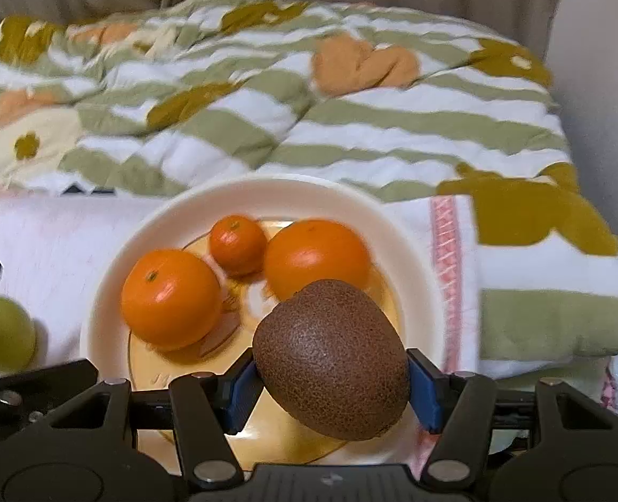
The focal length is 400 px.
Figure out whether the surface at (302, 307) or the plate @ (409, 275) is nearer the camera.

the surface at (302, 307)

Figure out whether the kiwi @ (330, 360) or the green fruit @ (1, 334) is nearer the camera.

the kiwi

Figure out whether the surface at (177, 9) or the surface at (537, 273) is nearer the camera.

the surface at (537, 273)

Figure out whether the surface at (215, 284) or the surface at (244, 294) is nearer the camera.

the surface at (215, 284)

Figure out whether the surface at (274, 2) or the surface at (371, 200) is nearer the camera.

the surface at (371, 200)

